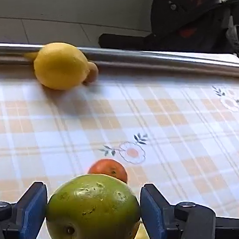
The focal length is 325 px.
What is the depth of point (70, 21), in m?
1.55
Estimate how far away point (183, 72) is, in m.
0.52
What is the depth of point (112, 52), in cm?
45.2
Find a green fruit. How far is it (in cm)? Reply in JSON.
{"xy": [92, 217], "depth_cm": 12.1}
